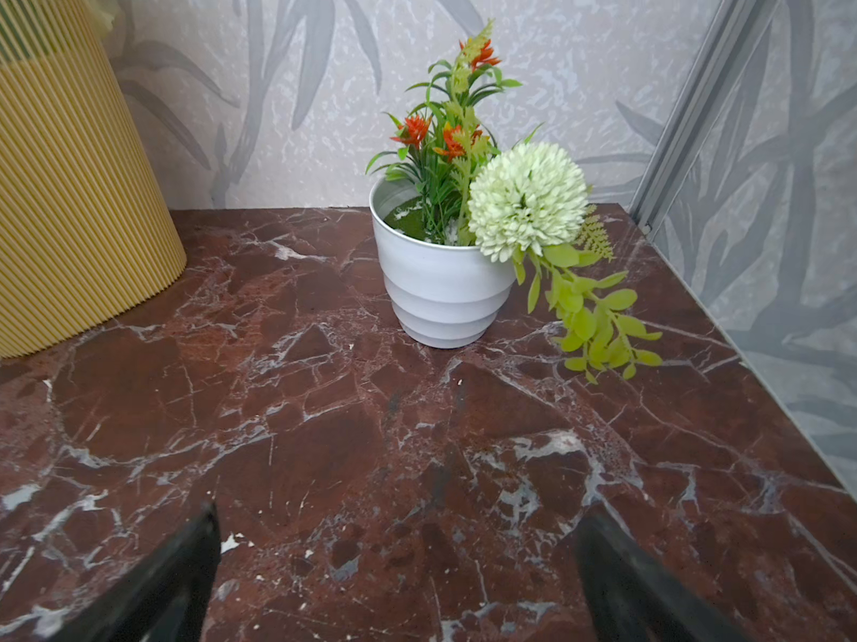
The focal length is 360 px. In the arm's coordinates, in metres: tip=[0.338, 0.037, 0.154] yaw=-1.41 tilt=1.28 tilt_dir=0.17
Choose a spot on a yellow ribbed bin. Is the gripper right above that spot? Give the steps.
Yellow ribbed bin: at (36, 242)
Spot straight below the gripper: (398, 632)
Gap right in the picture ≈ -0.292 m
Gap up in the picture ≈ 0.232 m
Picture right, in the arm's axes = (cos(yaw), sin(yaw)) = (cos(-1.41), sin(-1.41)) = (0.160, -0.987)
Picture up, in the arm's axes = (-sin(yaw), cos(yaw)) = (0.987, 0.160)
Move = gap right * picture right + gap up * picture up = -0.292 * (0.160, -0.987) + 0.232 * (0.987, 0.160) = (0.182, 0.325) m
Goal = tip + move = (0.338, 0.037) + (0.182, 0.325) = (0.520, 0.362) m
Distance to move = sqrt(0.182^2 + 0.325^2) = 0.372 m
Lined up (within 0.02 m)? 0.372 >= 0.02, so no
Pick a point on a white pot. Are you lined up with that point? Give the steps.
White pot: at (446, 288)
Spot straight below the gripper: (398, 632)
Gap right in the picture ≈ 0.040 m
Gap up in the picture ≈ 0.168 m
Picture right, in the arm's axes = (cos(yaw), sin(yaw)) = (cos(-1.41), sin(-1.41)) = (0.160, -0.987)
Picture up, in the arm's axes = (-sin(yaw), cos(yaw)) = (0.987, 0.160)
Move = gap right * picture right + gap up * picture up = 0.040 * (0.160, -0.987) + 0.168 * (0.987, 0.160) = (0.172, -0.013) m
Goal = tip + move = (0.338, 0.037) + (0.172, -0.013) = (0.510, 0.024) m
Distance to move = sqrt(0.172^2 + (-0.013)^2) = 0.172 m
Lined up (within 0.02 m)? 0.172 >= 0.02, so no
